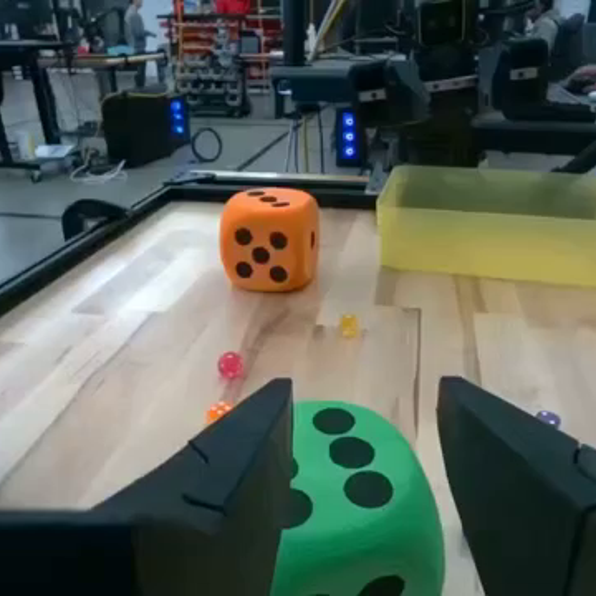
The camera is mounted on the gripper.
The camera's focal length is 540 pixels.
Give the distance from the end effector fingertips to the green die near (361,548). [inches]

3 in

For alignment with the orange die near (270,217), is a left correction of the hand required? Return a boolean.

true

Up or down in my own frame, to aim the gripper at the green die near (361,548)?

down

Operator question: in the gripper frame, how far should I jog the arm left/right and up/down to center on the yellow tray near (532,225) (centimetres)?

right by 19 cm, down by 5 cm

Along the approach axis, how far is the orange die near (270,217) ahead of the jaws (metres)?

0.38 m

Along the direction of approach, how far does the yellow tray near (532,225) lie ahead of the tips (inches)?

16 in

